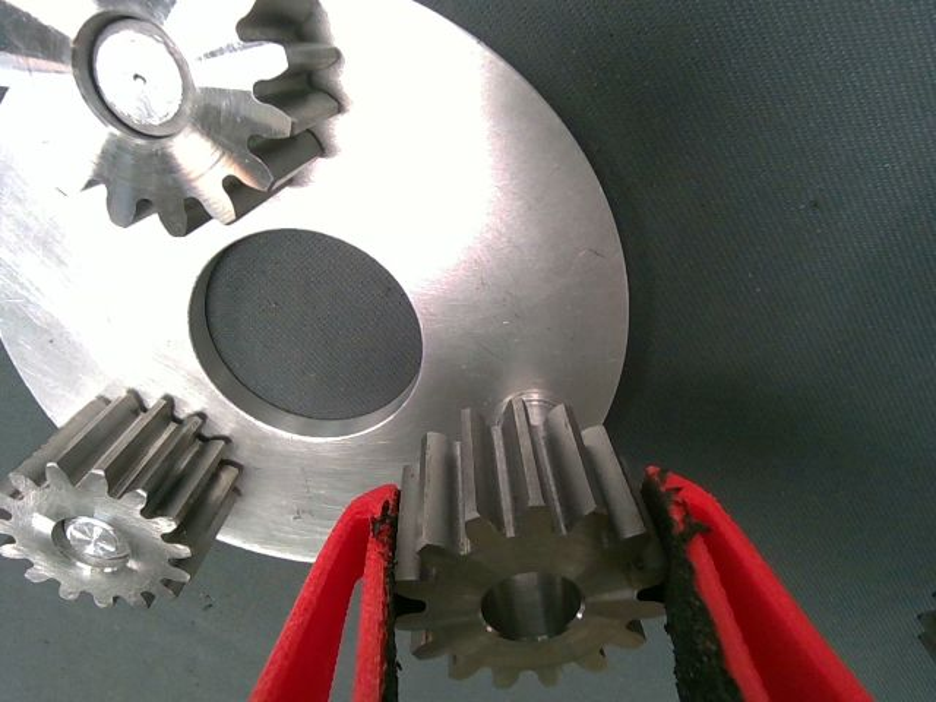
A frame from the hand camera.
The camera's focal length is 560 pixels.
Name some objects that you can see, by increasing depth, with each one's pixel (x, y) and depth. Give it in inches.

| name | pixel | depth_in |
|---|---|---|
| metal bevel gear | [186, 113] | 3.0 |
| metal bevel gear | [525, 541] | 3.1 |
| round metal plate | [443, 164] | 4.1 |
| metal bevel gear | [127, 500] | 4.3 |

